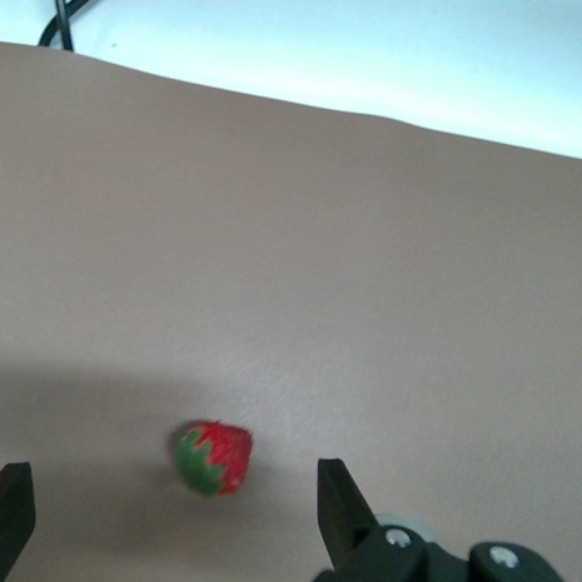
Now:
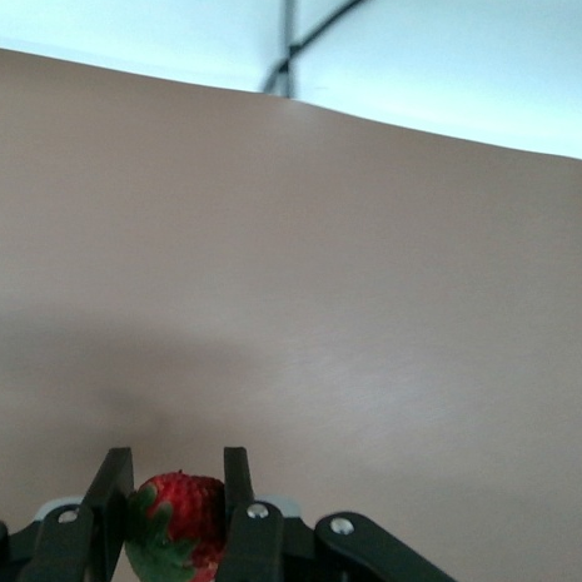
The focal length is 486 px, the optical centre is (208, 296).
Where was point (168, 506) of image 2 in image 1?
moved
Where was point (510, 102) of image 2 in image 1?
[315, 62]
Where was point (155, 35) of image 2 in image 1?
out of view
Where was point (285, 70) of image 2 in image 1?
[65, 27]
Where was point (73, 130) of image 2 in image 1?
out of view
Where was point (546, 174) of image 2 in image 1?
[352, 134]
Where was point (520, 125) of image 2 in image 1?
[328, 88]
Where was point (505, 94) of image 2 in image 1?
[309, 54]
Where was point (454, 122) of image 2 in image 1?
[260, 83]
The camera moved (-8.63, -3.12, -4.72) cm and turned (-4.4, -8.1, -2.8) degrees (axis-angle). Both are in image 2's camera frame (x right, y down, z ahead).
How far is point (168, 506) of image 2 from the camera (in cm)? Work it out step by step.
Same point in image 1: it moved, so can't triangulate
Depth ≈ 13.5 cm
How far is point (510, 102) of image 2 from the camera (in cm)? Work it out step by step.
Same point in image 1: (315, 62)
Lens distortion: small
Corrected for the turn = (315, 62) rotated by (4.4, 8.1, 2.8) degrees = (410, 10)
Disparity in x = 410 - 510 = -100 px
Pixels from centre = 410 - 208 = 202 px
Depth = (focal length · move right - pixels from centre · move ahead) / disparity = (486 · (-8.63) - 202 · (-4.72)) / (-100) = (-4194.18 - (-953.44)) / (-100) = -3240.74 / (-100) = 32.4 cm
